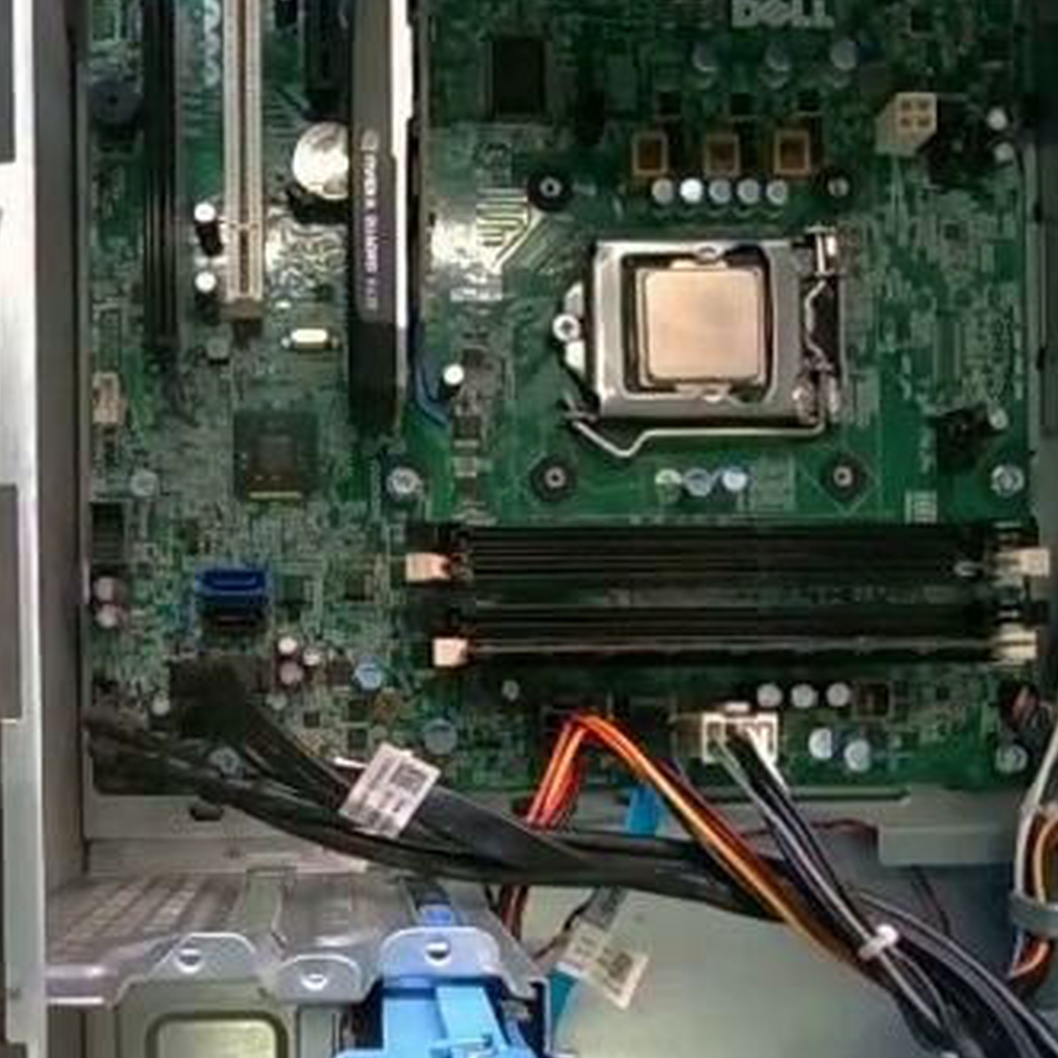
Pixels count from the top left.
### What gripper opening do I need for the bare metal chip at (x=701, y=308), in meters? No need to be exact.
0.03 m

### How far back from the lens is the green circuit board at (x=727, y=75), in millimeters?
326 mm

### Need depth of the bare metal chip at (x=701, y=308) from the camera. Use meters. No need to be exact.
0.32 m

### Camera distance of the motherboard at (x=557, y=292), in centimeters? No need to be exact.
33 cm

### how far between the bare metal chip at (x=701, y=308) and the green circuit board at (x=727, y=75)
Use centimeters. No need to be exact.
6 cm

